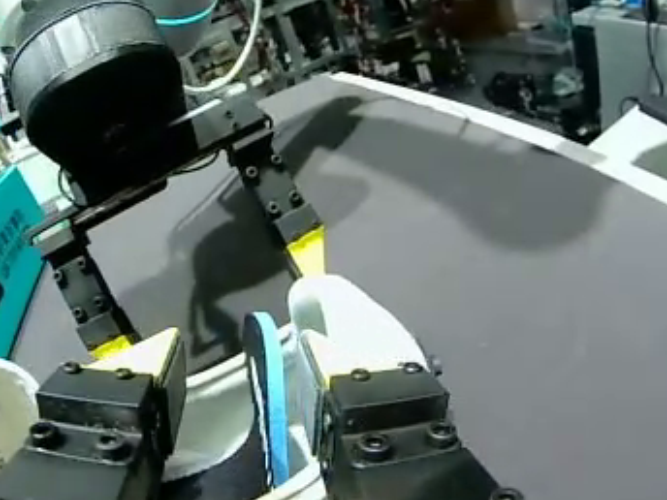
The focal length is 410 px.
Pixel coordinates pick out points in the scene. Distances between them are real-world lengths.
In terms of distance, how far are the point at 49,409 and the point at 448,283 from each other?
267 millimetres

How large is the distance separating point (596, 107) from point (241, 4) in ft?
6.295

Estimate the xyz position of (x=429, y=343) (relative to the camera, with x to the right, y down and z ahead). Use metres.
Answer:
(0.062, 0.061, 0.255)

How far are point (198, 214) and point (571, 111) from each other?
1.945m

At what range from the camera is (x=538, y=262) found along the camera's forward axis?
276 mm

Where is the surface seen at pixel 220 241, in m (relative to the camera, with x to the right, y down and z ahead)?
(-0.120, -0.008, 0.426)

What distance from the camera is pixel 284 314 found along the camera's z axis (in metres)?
0.312

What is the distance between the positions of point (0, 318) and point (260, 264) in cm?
30.9

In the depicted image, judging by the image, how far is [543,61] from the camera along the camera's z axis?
7.071 feet

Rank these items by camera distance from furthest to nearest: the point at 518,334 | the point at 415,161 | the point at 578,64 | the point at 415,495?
the point at 578,64, the point at 415,161, the point at 518,334, the point at 415,495

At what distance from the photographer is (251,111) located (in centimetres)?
18.9

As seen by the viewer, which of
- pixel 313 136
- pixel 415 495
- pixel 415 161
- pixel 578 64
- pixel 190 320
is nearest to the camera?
pixel 415 495

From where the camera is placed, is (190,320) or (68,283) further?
(190,320)

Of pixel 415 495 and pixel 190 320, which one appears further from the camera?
pixel 190 320

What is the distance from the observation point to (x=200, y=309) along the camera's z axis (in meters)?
0.344

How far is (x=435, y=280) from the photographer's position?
298 mm

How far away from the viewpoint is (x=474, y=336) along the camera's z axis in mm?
249

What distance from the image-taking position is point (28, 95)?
10.6cm

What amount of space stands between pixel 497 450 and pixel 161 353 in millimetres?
179

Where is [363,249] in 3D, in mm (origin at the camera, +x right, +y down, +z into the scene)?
(26, -1, 352)

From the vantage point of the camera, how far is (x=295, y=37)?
2116 mm

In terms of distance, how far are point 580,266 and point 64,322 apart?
1.576ft

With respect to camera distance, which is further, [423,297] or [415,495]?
[423,297]
